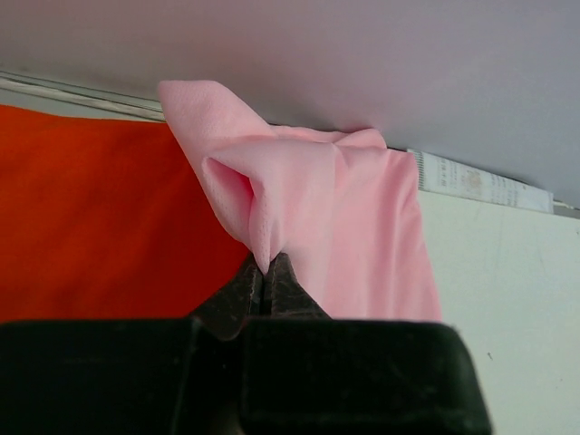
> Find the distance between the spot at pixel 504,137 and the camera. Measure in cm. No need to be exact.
35 centimetres
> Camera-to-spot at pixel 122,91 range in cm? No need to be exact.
22 centimetres
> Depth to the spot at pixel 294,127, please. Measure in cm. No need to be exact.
31 centimetres
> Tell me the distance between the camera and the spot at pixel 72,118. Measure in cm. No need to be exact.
19 centimetres
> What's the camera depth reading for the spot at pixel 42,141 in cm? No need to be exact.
18 centimetres
